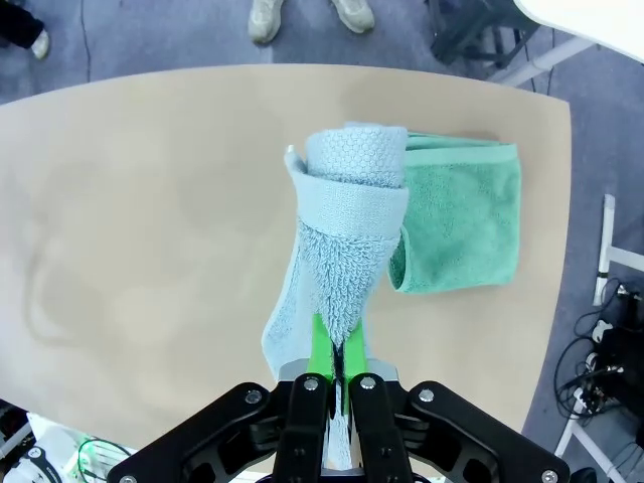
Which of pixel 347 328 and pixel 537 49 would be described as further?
pixel 537 49

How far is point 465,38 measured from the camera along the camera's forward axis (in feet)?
3.344

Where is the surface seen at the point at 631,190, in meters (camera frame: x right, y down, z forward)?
(1.473, -0.275, 1.276)

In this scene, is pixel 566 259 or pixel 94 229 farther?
pixel 566 259

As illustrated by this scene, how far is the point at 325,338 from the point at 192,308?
0.382m

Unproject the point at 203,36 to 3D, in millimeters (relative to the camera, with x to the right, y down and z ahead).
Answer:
(-483, -854, 1242)

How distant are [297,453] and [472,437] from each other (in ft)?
0.150

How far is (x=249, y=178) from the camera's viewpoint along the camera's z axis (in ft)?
1.434

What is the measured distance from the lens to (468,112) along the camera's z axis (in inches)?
16.39

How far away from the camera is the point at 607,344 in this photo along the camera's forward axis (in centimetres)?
125.3

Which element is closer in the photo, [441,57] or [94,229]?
[94,229]

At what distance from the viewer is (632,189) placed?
4.181 feet

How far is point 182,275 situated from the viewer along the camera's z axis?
45.8cm

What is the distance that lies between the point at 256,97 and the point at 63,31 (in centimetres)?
169.8

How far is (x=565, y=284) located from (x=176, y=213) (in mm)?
1568

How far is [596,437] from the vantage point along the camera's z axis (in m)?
1.466

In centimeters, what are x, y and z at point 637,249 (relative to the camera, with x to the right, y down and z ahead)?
(155.4, 0.4, 131.8)

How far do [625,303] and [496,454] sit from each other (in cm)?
193.3

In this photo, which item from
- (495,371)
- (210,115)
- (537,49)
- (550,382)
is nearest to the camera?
(210,115)

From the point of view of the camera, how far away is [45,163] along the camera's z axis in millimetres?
440

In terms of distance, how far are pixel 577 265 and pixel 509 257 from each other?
4.243 feet

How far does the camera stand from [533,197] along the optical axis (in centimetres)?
42.8

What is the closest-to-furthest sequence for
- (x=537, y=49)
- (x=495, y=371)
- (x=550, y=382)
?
1. (x=495, y=371)
2. (x=537, y=49)
3. (x=550, y=382)
